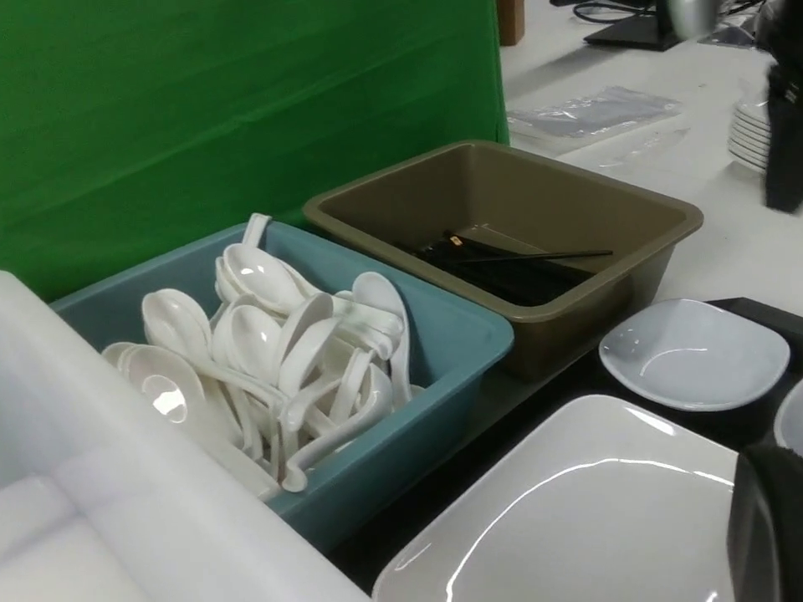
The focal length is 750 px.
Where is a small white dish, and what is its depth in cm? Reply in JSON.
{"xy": [688, 354], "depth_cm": 61.0}
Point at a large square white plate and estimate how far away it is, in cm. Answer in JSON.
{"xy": [588, 523], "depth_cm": 47.3}
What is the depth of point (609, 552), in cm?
45.5
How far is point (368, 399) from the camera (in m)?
0.494
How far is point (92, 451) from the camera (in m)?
0.406
